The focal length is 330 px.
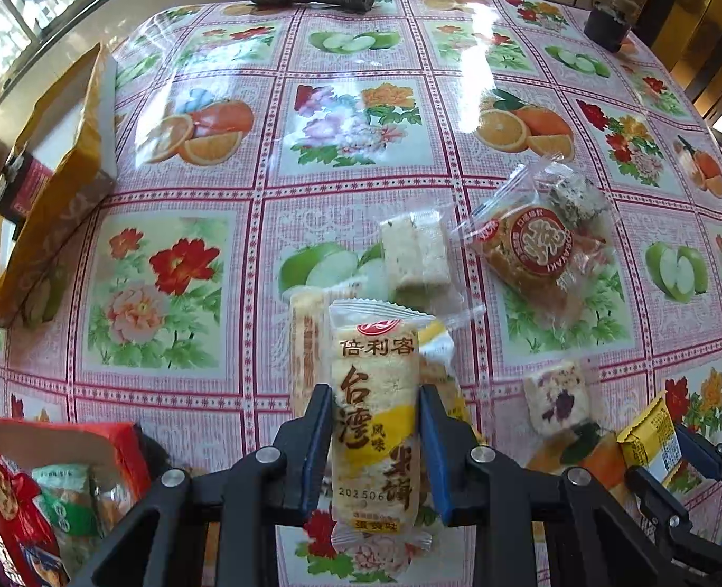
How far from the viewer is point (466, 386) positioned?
0.149 metres

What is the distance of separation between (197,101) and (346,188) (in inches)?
5.62

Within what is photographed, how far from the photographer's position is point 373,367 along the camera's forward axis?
10.9 centimetres

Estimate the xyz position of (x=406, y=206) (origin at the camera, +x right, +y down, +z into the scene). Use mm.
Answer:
(26, -49, 178)

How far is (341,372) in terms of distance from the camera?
112 millimetres

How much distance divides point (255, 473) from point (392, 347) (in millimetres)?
61

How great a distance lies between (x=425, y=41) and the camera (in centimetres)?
23.1

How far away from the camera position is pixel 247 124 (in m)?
0.196

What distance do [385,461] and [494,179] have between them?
16.9 centimetres

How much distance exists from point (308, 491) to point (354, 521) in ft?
0.153

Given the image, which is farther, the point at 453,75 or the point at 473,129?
the point at 453,75

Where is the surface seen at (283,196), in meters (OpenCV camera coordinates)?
(-0.046, -0.058, 0.185)

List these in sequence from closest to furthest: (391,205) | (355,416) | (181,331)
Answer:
(355,416) < (181,331) < (391,205)

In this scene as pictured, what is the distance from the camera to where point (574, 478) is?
59 mm

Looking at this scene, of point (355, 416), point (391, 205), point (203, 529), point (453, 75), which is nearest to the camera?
point (203, 529)

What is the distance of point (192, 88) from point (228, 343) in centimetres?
20.3

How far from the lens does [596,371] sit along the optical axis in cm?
14.4

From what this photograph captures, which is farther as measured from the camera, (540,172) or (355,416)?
(540,172)

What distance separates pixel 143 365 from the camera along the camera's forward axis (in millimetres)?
146

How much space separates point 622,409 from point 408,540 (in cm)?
14.3

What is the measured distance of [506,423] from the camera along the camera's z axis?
0.467ft

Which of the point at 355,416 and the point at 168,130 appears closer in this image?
the point at 355,416

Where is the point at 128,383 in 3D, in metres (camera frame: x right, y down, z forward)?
(-0.129, 0.047, 0.141)
